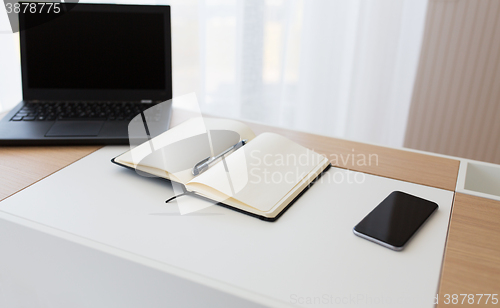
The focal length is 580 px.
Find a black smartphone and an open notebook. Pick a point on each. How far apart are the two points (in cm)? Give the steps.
Black smartphone: at (395, 220), depth ≈ 65.5 cm
Open notebook: at (236, 172), depth ≈ 70.5 cm
Difference across the image ≈ 18.8 cm
Depth difference = 70.5 − 65.5 = 5.0 cm
Total distance = √(difference across the image² + depth difference²) = √(18.8² + 5.0²) = 19.5 cm
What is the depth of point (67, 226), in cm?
63.5
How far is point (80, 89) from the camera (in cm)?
90.1
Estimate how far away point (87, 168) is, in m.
0.754
